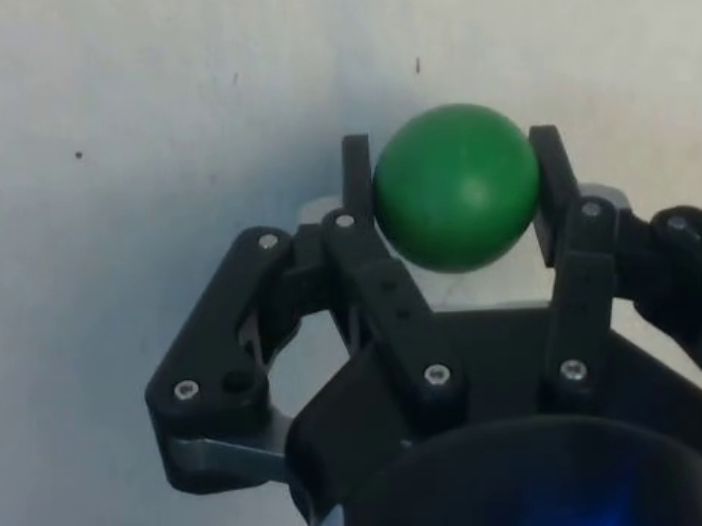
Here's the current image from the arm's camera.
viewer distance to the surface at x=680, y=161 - 31.5 centimeters
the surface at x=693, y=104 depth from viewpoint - 30.5 centimeters
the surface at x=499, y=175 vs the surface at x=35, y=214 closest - the surface at x=499, y=175
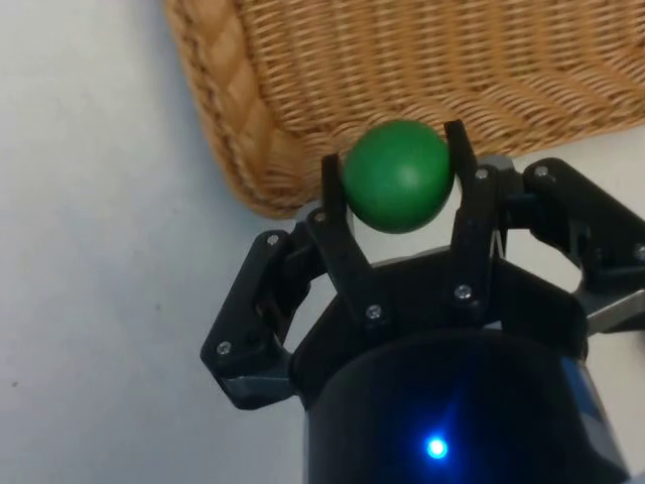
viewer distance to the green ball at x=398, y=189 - 19.4 centimeters
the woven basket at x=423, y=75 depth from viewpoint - 35.8 centimeters
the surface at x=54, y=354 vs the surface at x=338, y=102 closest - the surface at x=338, y=102
